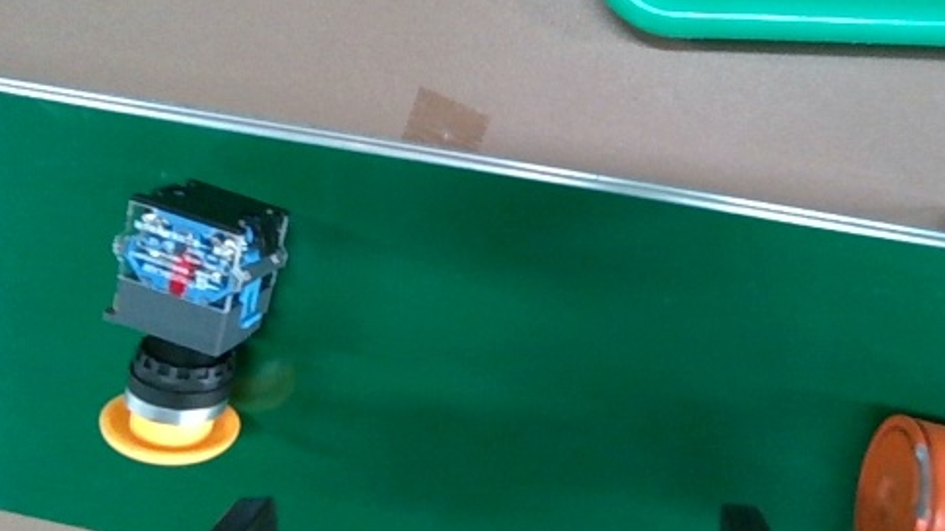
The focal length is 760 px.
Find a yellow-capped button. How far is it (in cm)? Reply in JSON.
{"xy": [193, 306], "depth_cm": 20.7}
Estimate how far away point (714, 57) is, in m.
0.268
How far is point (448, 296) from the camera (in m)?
0.226
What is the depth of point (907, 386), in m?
0.213
